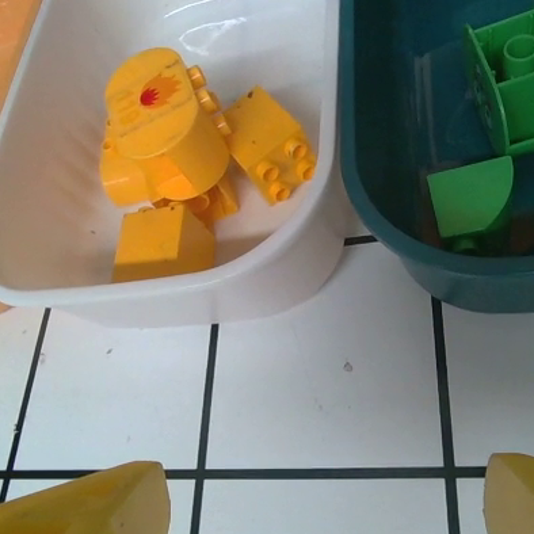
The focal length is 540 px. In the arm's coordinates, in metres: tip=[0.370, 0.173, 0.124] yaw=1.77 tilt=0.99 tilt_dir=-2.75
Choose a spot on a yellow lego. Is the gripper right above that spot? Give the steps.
Yellow lego: pixel (166, 240)
Going straight down, the gripper lands at: (415, 531)
Offset right in the image ≈ -0.089 m
Offset up in the image ≈ 0.115 m
Image right, in the arm's axes = (cos(yaw), sin(yaw)) = (cos(1.77), sin(1.77)) = (-0.198, 0.980)
Image up, in the arm's axes = (-sin(yaw), cos(yaw)) = (-0.980, -0.198)
Move = offset right × image right + offset up × image up = -0.089 × (-0.198, 0.980) + 0.115 × (-0.980, -0.198) = (-0.095, -0.110) m
Target = tip + move = (0.370, 0.173) + (-0.095, -0.110) = (0.275, 0.063) m
Distance to move = √((-0.095)² + (-0.110)²) = 0.145 m
Lined up (within 0.02 m)? 0.145 ≥ 0.02, so no
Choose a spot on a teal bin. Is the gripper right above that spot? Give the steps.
Teal bin: pixel (409, 125)
Going straight down, the gripper lands at: (415, 531)
Offset right in the image ≈ 0.018 m
Offset up in the image ≈ 0.174 m
Image right, in the arm's axes = (cos(yaw), sin(yaw)) = (cos(1.77), sin(1.77)) = (-0.198, 0.980)
Image up, in the arm's axes = (-sin(yaw), cos(yaw)) = (-0.980, -0.198)
Move = offset right × image right + offset up × image up = 0.018 × (-0.198, 0.980) + 0.174 × (-0.980, -0.198) = (-0.174, -0.017) m
Target = tip + move = (0.370, 0.173) + (-0.174, -0.017) = (0.196, 0.156) m
Distance to move = √((-0.174)² + (-0.017)²) = 0.175 m
Lined up (within 0.02 m)? 0.175 ≥ 0.02, so no
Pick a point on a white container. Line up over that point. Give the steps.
White container: pixel (255, 21)
Going straight down, the gripper lands at: (415, 531)
Offset right in the image ≈ -0.063 m
Offset up in the image ≈ 0.282 m
Image right, in the arm's axes = (cos(yaw), sin(yaw)) = (cos(1.77), sin(1.77)) = (-0.198, 0.980)
Image up, in the arm's axes = (-sin(yaw), cos(yaw)) = (-0.980, -0.198)
Move = offset right × image right + offset up × image up = -0.063 × (-0.198, 0.980) + 0.282 × (-0.980, -0.198) = (-0.264, -0.118) m
Target = tip + move = (0.370, 0.173) + (-0.264, -0.118) = (0.106, 0.055) m
Distance to move = √((-0.264)² + (-0.118)²) = 0.289 m
Lined up to begin with (within 0.02 m)? 0.289 ≥ 0.02, so no
